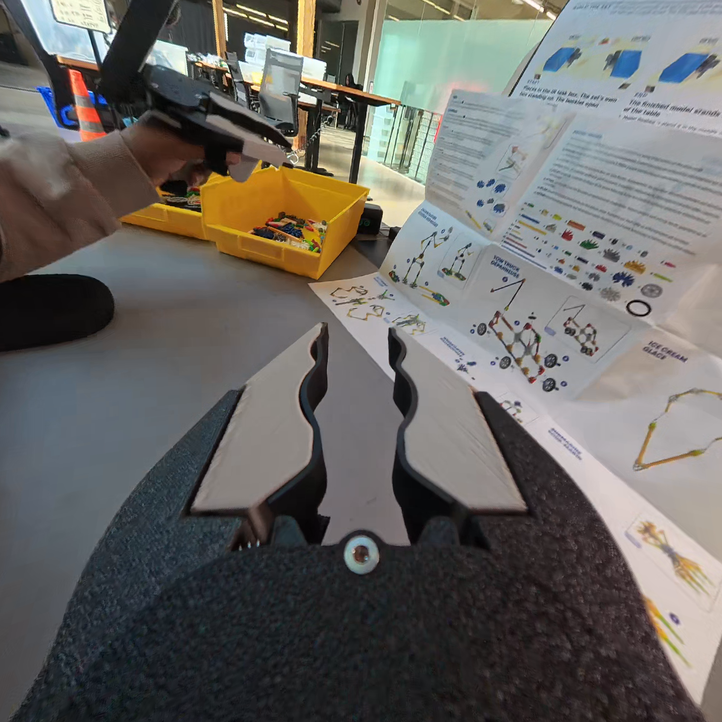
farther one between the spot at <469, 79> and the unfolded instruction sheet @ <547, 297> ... The spot at <469, 79>.
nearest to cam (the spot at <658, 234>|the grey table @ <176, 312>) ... The spot at <658, 234>.
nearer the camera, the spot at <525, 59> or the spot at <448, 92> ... The spot at <525, 59>.
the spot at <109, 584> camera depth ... 0.051 metres.
